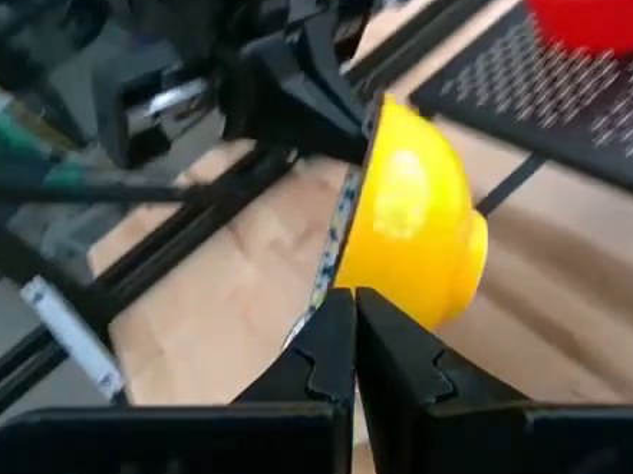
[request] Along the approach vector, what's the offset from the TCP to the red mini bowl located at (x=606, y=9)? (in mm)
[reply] 178 millimeters ahead.
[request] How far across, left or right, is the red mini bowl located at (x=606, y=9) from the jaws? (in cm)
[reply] Something like 14.6 centimeters right.
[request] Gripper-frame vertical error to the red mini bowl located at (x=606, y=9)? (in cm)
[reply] The gripper should go 7.9 centimeters up.
